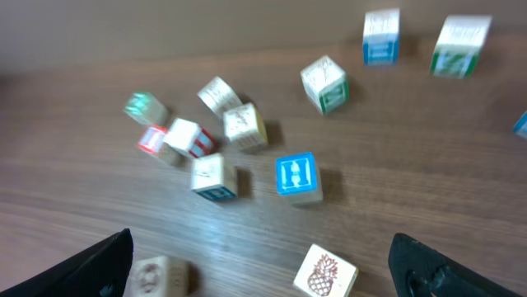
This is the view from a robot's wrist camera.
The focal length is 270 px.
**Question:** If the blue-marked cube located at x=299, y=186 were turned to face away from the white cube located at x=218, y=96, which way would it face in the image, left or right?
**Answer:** right

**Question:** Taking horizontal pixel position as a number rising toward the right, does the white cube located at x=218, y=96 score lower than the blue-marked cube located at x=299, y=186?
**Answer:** yes

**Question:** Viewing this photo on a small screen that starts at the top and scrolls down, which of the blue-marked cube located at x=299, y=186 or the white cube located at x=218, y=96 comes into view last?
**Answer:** the blue-marked cube

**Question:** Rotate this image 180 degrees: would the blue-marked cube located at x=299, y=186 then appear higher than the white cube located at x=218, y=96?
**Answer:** yes

